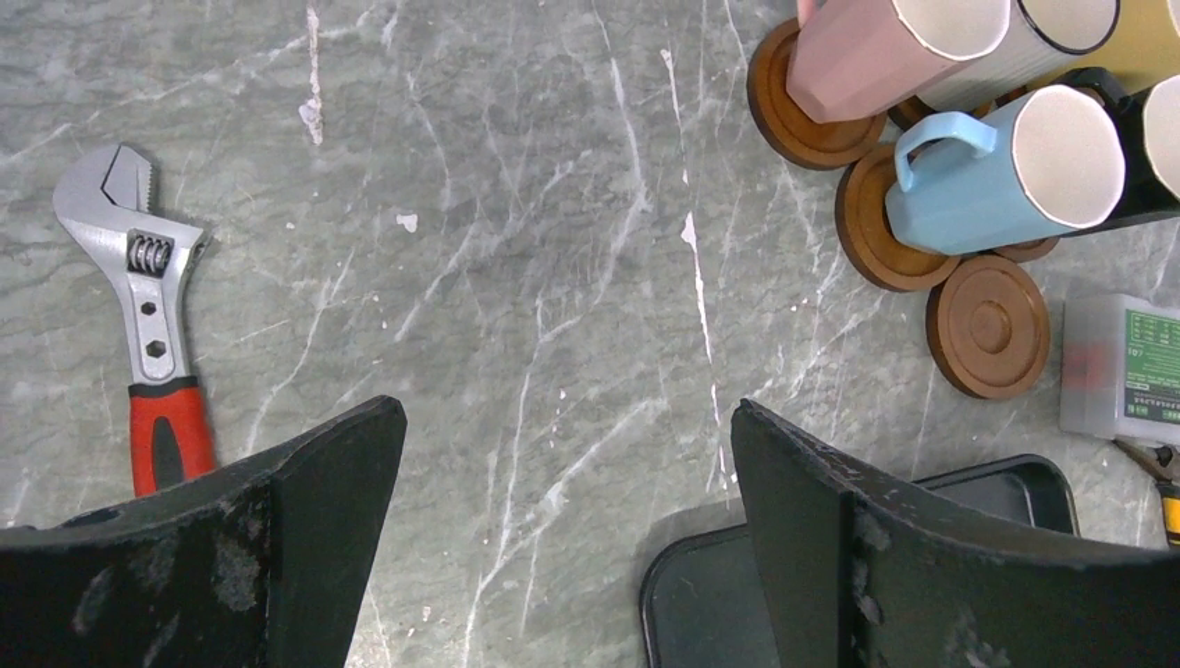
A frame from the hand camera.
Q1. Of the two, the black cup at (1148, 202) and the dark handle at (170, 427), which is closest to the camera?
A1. The dark handle, I think.

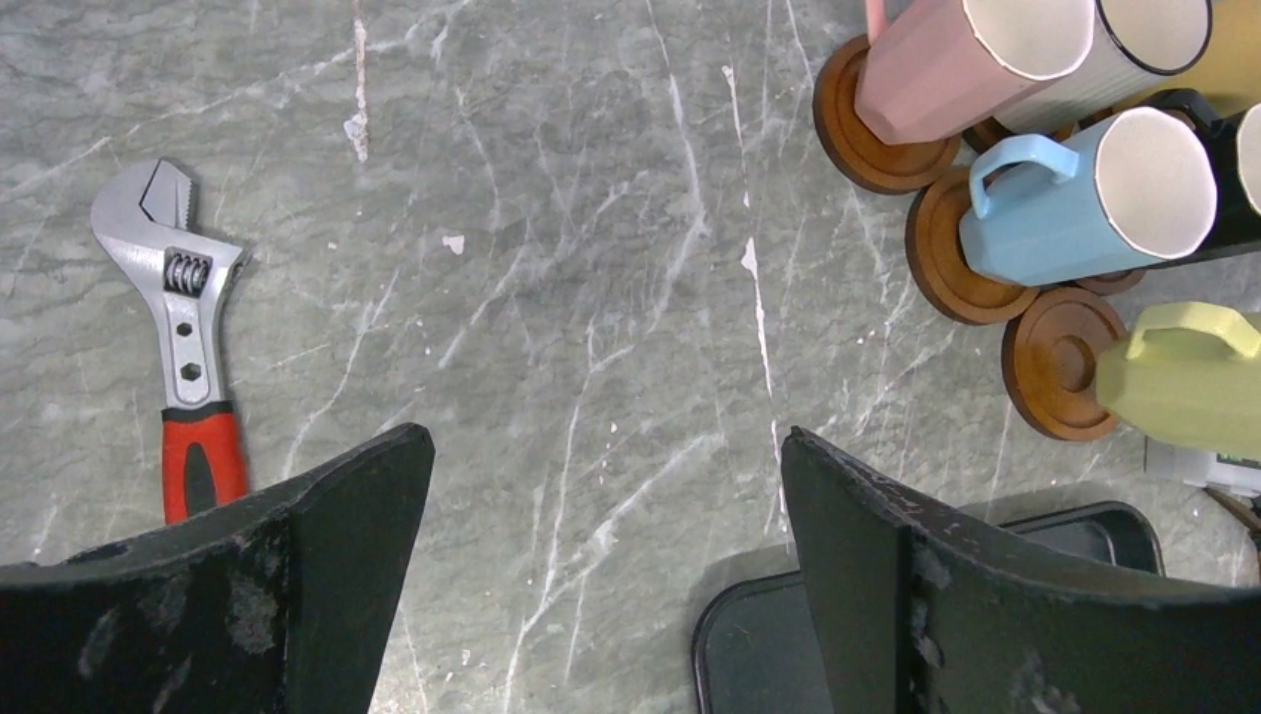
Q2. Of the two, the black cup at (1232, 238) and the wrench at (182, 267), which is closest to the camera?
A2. The wrench, I think.

